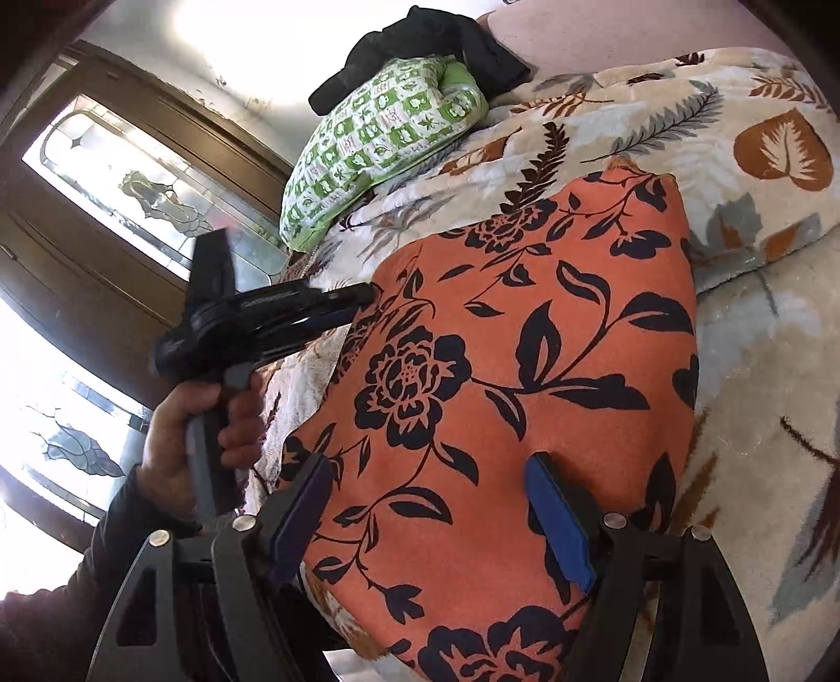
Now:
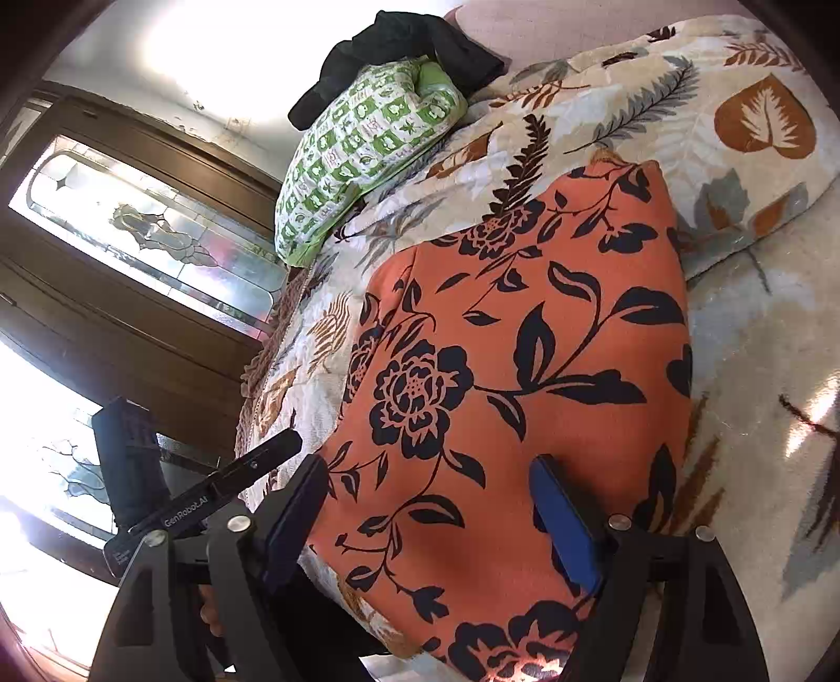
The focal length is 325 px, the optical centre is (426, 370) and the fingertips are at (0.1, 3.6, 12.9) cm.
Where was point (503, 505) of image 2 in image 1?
[495, 503]
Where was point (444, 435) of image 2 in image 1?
[436, 426]
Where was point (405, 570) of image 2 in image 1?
[380, 565]
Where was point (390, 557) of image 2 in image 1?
[364, 550]
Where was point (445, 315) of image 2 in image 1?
[446, 303]
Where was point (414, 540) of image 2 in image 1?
[393, 534]
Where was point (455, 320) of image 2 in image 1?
[456, 309]
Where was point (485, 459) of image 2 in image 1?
[479, 454]
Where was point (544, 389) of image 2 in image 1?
[547, 391]
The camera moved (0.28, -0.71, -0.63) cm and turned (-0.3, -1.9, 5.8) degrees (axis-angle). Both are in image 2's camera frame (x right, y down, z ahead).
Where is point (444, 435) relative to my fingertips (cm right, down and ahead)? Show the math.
Match in image 1: (436, 426)
Lens distortion: too large to triangulate
Estimated depth ≈ 15.5 cm
Right of the camera = (x - centre x) × depth / focal length = (444 - 426) × 15.5 / 325 = 0.9 cm
Down from the camera = (y - centre y) × depth / focal length = (435 - 370) × 15.5 / 325 = 3.1 cm
From the fingertips = (right, down, depth) - fingertips = (0.9, 3.1, 15.5) - (0.1, 3.6, 12.9) = (0.8, -0.5, 2.6) cm
Is that point where the fingertips would close? no
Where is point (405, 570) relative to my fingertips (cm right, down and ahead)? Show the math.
Match in image 1: (380, 565)
Lens distortion: too large to triangulate
Estimated depth ≈ 13.7 cm
Right of the camera ≈ -1.0 cm
Down from the camera ≈ 9.8 cm
From the fingertips = (right, down, depth) - fingertips = (-1.0, 9.8, 13.7) - (0.1, 3.6, 12.9) = (-1.1, 6.2, 0.8) cm
Is that point where the fingertips would close? no
